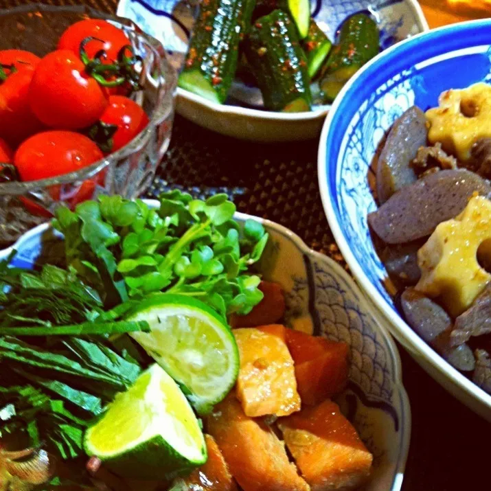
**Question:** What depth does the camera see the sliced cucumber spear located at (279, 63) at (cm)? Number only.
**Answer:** 31.8

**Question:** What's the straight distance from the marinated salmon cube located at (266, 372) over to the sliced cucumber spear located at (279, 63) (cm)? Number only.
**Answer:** 13.8

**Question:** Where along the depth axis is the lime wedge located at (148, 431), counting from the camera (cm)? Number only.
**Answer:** 22.0

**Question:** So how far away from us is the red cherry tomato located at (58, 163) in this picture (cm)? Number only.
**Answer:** 25.8

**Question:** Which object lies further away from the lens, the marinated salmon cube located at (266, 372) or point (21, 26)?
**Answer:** point (21, 26)

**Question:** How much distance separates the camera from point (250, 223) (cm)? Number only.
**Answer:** 26.1

